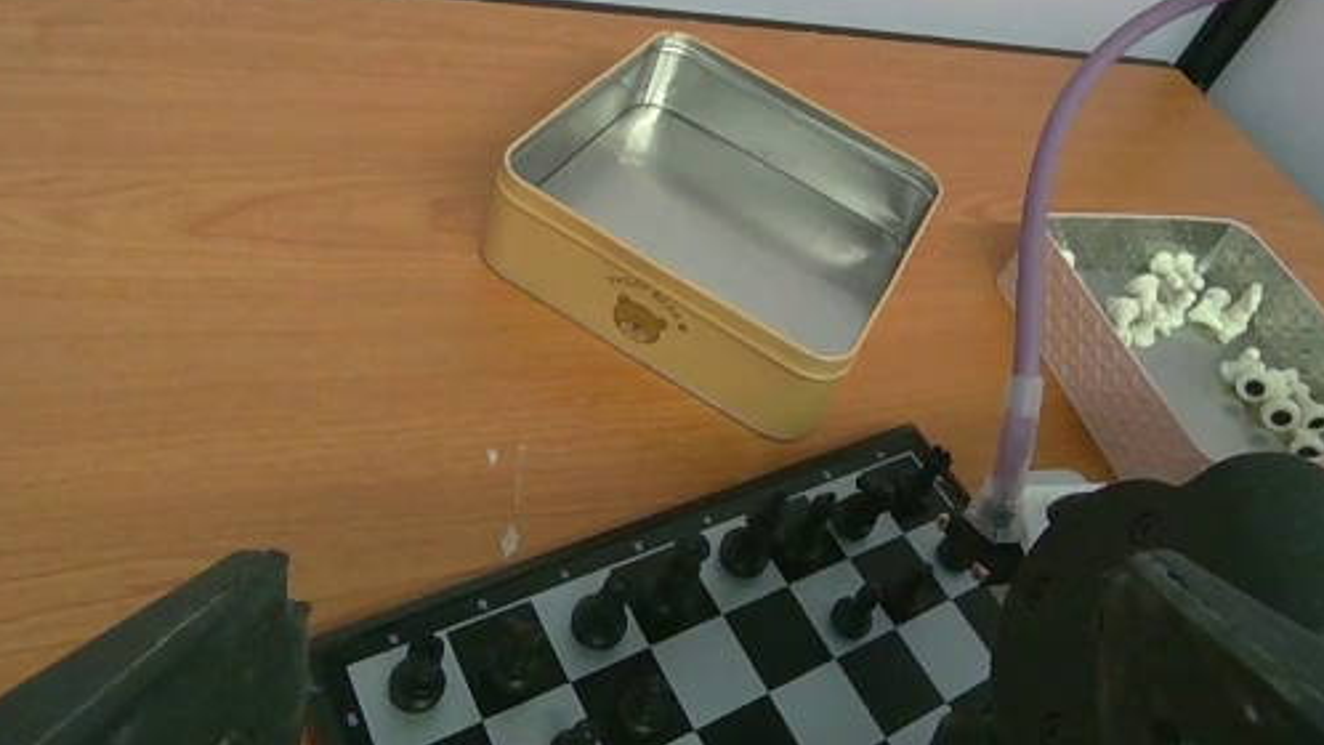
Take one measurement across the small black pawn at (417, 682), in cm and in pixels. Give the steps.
Actual size ~ 2.3 cm
Edges: (417, 637), (417, 711)
Size in the image = 711 - 637 = 74 px
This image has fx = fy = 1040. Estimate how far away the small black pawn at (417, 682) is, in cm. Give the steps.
Depth = focal length * actual size / size in the image = 1040 * 2.3 / 74 = 32.3 cm
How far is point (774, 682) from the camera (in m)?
0.37
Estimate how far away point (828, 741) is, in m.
0.36
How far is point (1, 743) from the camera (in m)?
0.06
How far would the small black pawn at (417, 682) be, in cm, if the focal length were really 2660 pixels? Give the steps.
Depth = focal length * actual size / size in the image = 2660 * 2.3 / 74 = 82.7 cm
